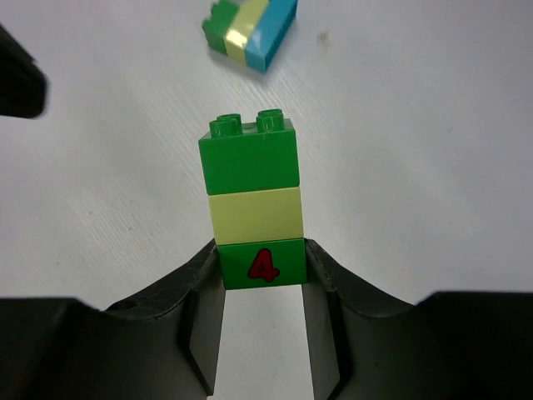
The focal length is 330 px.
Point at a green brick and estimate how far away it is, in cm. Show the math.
Location: (252, 156)
Opposite edges: (201, 156), (296, 147)
Span in pixels = √((296 − 201)² + (156 − 147)²) = 95 px
Real span ≈ 3.1 cm
Depth = focal length × real span ÷ span in pixels = 330 × 3.1 ÷ 95 = 10.8 cm
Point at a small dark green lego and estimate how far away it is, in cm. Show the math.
Location: (215, 27)
Opposite edges: (203, 21), (228, 28)
Span in pixels = √((228 − 203)² + (28 − 21)²) = 26 px
Real span ≈ 2.2 cm
Depth = focal length × real span ÷ span in pixels = 330 × 2.2 ÷ 26 = 27.9 cm
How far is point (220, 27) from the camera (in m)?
0.267
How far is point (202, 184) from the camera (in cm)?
29.4
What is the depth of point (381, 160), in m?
0.293
